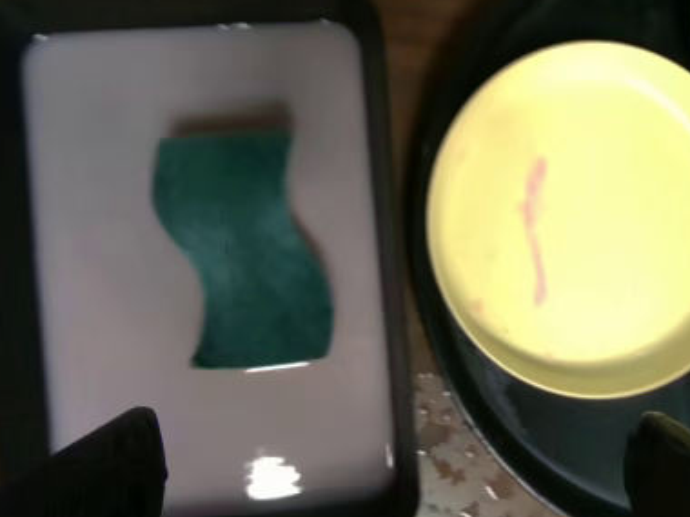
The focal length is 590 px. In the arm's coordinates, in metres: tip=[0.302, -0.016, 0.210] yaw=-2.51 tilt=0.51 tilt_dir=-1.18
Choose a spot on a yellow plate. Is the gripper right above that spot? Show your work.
Yellow plate: at (596, 193)
Spot straight below the gripper: (339, 312)
Offset right in the image ~ 0.140 m
Offset up in the image ~ 0.066 m
Image right, in the arm's axes = (cos(yaw), sin(yaw)) = (cos(-2.51), sin(-2.51)) = (-0.807, -0.590)
Image up, in the arm's axes = (-sin(yaw), cos(yaw)) = (0.590, -0.807)
Move = offset right * image right + offset up * image up = 0.140 * (-0.807, -0.590) + 0.066 * (0.590, -0.807) = (-0.074, -0.136) m
Goal = tip + move = (0.302, -0.016) + (-0.074, -0.136) = (0.228, -0.152) m
Distance to move = sqrt((-0.074)**2 + (-0.136)**2) = 0.155 m
Lined up (within 0.02 m)? 0.155 >= 0.02, so no
